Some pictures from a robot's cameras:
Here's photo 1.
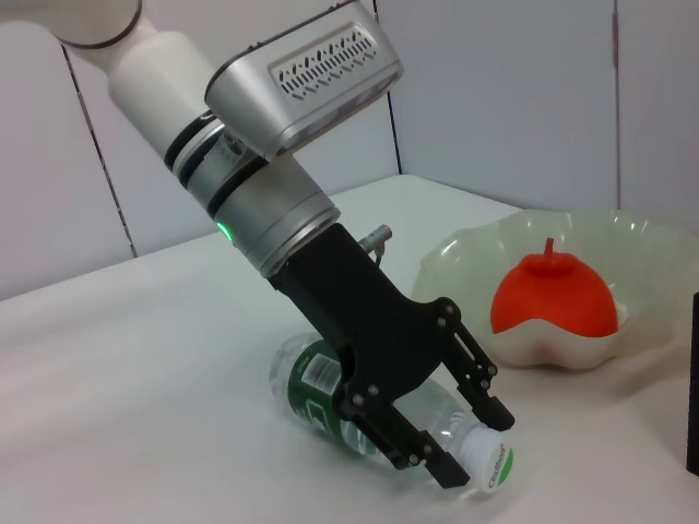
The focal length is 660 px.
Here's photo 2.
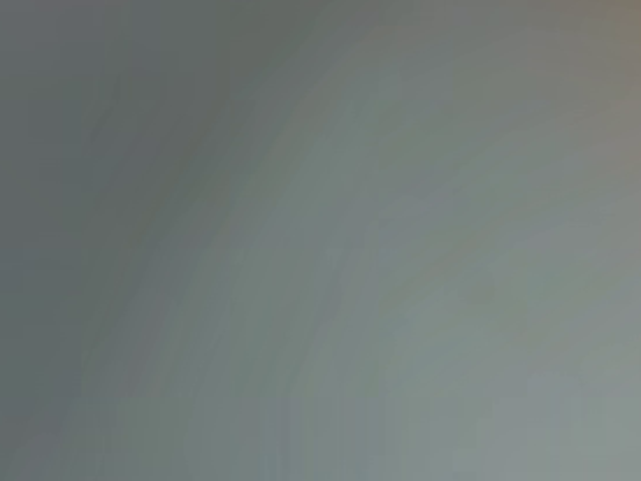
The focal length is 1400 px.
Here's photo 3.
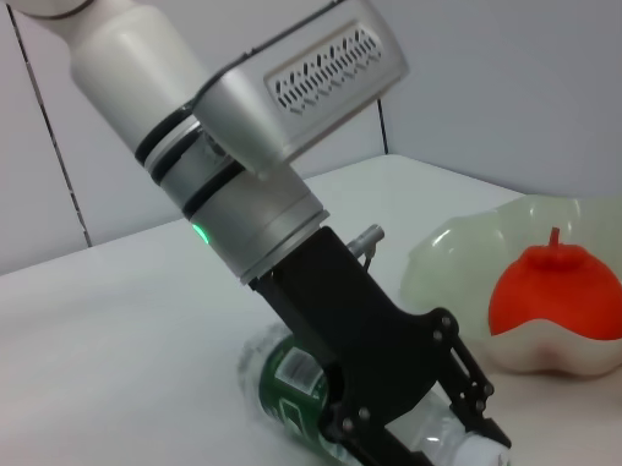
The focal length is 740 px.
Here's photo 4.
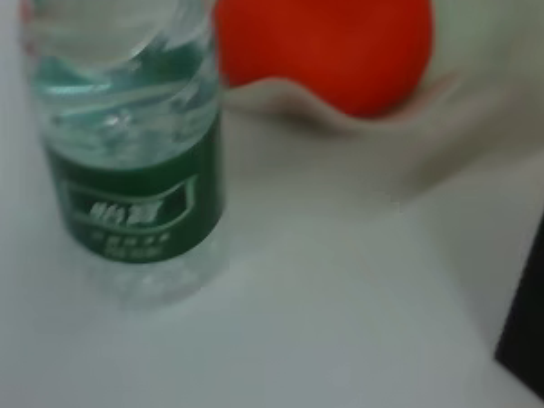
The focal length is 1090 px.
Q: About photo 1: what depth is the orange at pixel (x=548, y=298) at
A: 0.468 m
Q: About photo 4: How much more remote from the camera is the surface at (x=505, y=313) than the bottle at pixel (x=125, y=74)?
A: 0.089 m
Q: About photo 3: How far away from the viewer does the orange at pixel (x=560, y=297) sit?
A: 0.460 m
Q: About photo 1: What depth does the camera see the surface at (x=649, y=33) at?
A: 0.572 m
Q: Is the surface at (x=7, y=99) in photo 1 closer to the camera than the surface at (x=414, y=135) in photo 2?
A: no
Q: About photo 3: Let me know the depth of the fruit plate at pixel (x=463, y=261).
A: 0.583 m
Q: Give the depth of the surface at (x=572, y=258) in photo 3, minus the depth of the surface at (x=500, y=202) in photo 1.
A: -0.350 m
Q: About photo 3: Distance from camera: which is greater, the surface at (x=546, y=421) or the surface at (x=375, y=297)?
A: the surface at (x=546, y=421)
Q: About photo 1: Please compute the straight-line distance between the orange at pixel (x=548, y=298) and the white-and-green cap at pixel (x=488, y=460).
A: 0.156 m
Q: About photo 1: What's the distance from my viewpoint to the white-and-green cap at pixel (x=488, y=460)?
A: 0.351 m
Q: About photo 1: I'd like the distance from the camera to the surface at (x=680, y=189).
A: 0.599 m
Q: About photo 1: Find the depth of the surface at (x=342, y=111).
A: 0.294 m
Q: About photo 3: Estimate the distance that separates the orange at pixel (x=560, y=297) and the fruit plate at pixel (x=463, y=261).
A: 0.129 m
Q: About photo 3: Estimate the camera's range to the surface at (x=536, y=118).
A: 0.734 m
